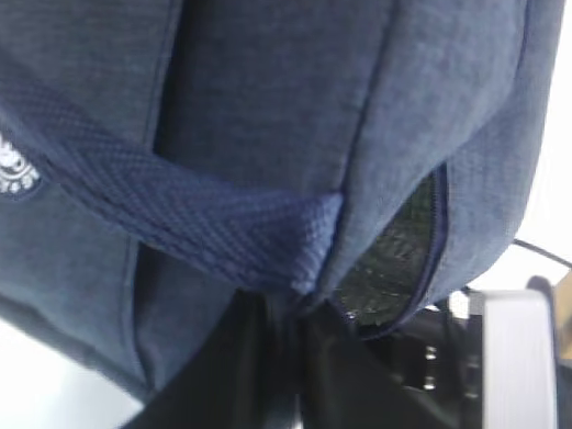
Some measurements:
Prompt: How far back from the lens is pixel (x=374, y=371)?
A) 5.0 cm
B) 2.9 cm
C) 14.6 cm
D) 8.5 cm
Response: D

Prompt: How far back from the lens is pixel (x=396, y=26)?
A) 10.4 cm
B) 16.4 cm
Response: A

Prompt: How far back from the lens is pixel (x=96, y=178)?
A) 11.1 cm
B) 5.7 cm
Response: A

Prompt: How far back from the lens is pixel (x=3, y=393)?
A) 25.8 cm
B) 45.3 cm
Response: A

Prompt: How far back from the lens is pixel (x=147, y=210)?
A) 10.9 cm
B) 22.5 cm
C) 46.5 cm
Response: A

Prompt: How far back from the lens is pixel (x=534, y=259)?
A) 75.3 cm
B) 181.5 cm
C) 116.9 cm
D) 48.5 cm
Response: D

